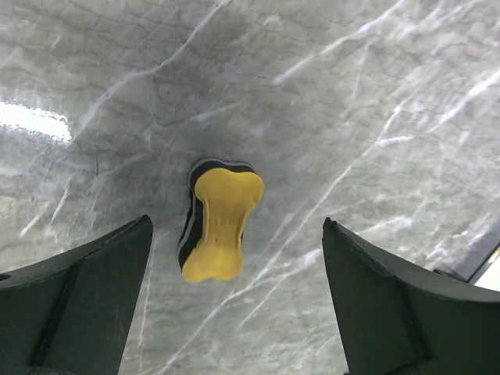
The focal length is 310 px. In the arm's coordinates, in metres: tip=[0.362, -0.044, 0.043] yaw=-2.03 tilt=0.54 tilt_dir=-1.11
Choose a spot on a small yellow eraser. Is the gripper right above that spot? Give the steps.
Small yellow eraser: pixel (219, 226)
Spot straight below the gripper: (228, 211)
Error right in the picture ~ -0.005 m
Error up in the picture ~ -0.009 m
Picture right, in the arm's axes = (cos(yaw), sin(yaw)) = (cos(-2.03), sin(-2.03)) = (-0.443, -0.896)
Picture up, in the arm's axes = (-sin(yaw), cos(yaw)) = (0.896, -0.443)
Move = error right * picture right + error up * picture up = -0.005 * (-0.443, -0.896) + (-0.009) * (0.896, -0.443) = (-0.006, 0.008) m
Goal = tip + move = (0.362, -0.044) + (-0.006, 0.008) = (0.356, -0.036) m
Length of the move = sqrt((-0.006)**2 + 0.008**2) = 0.010 m
Lined up (within 0.02 m)? 0.010 < 0.02, so yes
